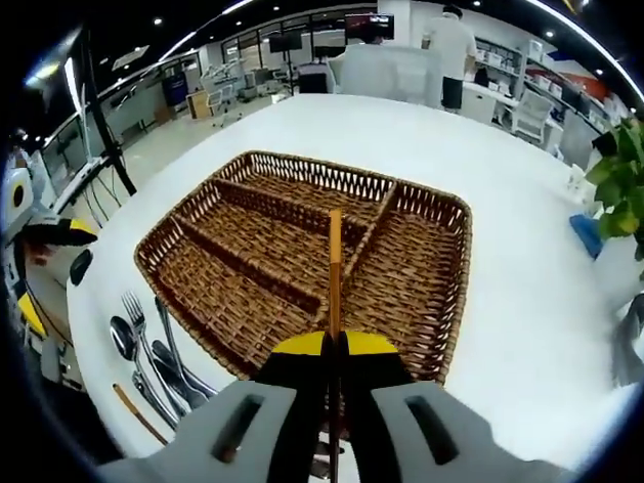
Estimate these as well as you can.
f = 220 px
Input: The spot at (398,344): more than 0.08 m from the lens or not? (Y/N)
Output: Y
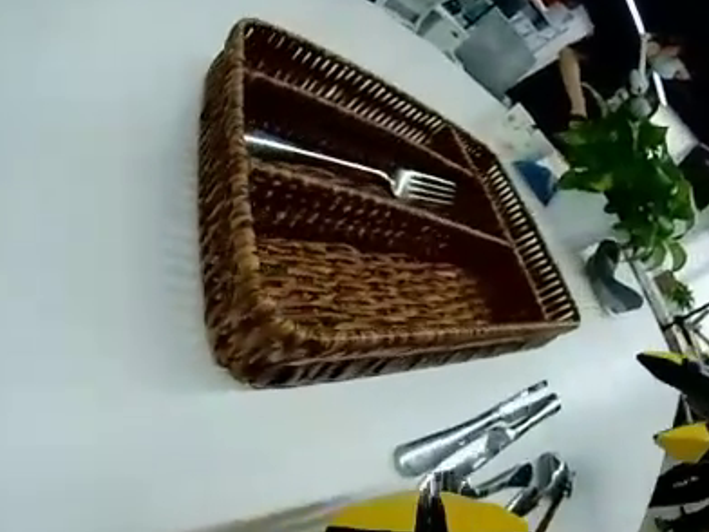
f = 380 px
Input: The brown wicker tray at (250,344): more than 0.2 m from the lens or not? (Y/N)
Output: N
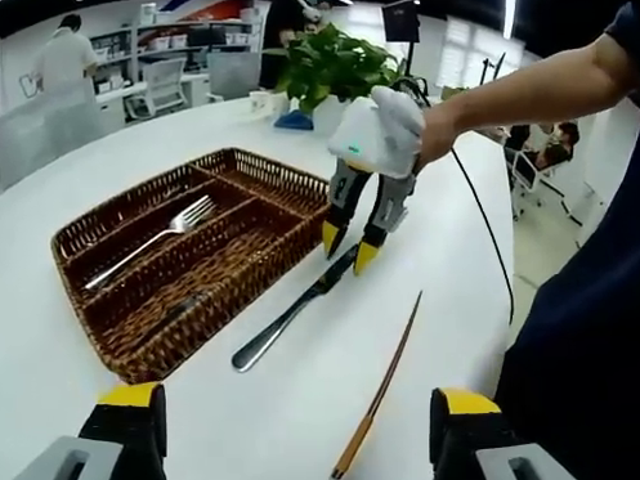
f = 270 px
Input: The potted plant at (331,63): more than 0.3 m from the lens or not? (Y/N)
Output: Y
